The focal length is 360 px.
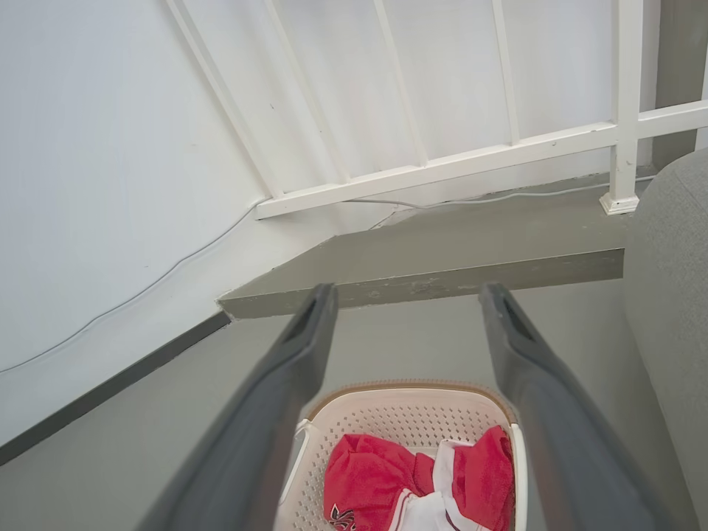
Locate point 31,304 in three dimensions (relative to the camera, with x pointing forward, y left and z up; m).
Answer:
(0.850, 0.702, -0.086)

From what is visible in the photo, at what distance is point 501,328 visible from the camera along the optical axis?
8.8 centimetres

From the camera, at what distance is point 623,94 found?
0.58 meters

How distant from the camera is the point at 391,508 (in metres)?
0.43

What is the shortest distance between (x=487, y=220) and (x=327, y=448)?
62.5 cm

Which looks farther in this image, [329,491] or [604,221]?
[604,221]

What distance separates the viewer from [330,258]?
988 mm

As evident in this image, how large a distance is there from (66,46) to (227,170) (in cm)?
35.7

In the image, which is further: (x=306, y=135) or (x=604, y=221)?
(x=306, y=135)

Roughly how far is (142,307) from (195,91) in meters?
0.53

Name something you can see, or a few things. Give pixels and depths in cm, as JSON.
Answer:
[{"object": "laundry basket", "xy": [404, 416], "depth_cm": 49.5}]

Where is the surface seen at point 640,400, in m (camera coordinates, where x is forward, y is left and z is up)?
(0.452, -0.395, -0.188)

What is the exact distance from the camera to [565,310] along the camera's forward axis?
629 mm

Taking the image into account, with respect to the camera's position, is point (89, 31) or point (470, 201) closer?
point (89, 31)

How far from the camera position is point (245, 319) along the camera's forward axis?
1.03m

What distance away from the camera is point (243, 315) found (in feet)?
3.36

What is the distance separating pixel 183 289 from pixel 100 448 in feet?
1.25

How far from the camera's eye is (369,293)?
84.9 centimetres
